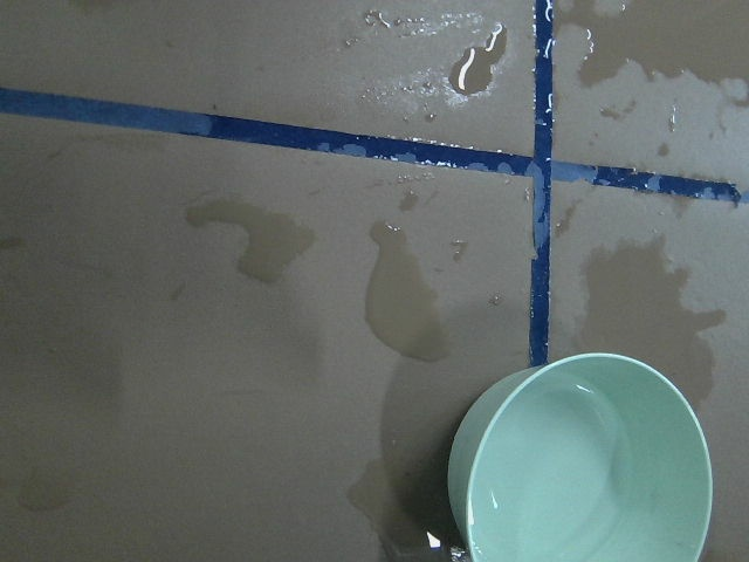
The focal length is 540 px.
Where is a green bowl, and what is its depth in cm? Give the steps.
Pixel: (581, 461)
Edge pixels: (451, 457), (708, 457)
Size in the image = 708 - 451 = 257 px
Real size ≈ 11.7 cm
Depth = focal length · real size / size in the image = 540 · 11.7 / 257 = 24.6 cm
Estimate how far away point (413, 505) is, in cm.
24.8
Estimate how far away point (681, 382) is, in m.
0.290
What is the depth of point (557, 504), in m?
0.261
